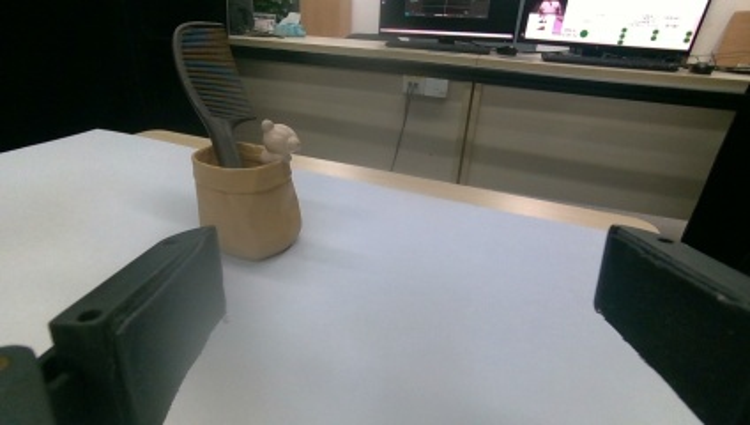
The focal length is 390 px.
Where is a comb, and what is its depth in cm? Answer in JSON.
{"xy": [211, 85], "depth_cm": 33.3}
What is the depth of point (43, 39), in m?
0.954
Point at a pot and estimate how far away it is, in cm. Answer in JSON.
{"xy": [248, 208], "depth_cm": 29.2}
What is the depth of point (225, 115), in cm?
33.1
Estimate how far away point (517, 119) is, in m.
1.394
